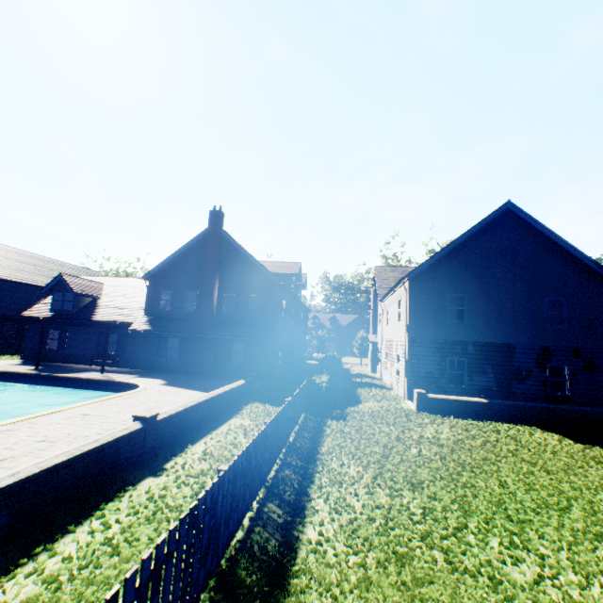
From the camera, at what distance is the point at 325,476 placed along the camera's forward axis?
6.96 meters

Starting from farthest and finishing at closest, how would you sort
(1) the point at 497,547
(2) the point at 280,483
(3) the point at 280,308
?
(3) the point at 280,308
(2) the point at 280,483
(1) the point at 497,547

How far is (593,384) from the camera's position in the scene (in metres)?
15.5

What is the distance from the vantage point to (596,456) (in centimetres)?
952

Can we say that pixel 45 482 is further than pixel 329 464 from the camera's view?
No

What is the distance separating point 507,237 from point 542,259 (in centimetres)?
212

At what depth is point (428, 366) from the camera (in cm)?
1659

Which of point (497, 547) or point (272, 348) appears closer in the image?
point (497, 547)

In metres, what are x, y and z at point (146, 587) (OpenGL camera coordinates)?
(-1.25, -2.31, -2.44)

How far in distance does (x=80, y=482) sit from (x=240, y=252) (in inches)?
727

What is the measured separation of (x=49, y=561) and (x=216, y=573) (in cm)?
224

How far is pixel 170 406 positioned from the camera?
479 inches

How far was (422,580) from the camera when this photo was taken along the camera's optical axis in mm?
3971

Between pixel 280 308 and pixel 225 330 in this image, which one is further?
pixel 280 308

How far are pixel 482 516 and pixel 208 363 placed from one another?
18.4m

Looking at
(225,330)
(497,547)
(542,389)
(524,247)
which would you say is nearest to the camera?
(497,547)

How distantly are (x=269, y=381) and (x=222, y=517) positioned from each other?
17193 millimetres

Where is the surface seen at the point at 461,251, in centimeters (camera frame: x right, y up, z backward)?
(909, 287, -1716)

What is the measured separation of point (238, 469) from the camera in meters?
4.60

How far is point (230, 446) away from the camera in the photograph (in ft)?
27.7

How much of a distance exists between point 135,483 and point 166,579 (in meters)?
4.06

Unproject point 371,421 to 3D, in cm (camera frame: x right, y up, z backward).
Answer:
(274, -468, -1176)

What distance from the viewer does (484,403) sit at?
1369cm
